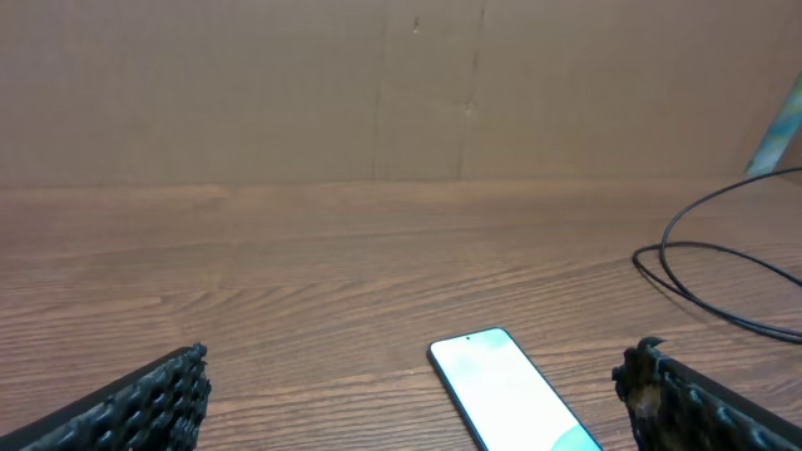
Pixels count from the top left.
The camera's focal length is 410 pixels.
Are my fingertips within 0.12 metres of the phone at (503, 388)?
No.
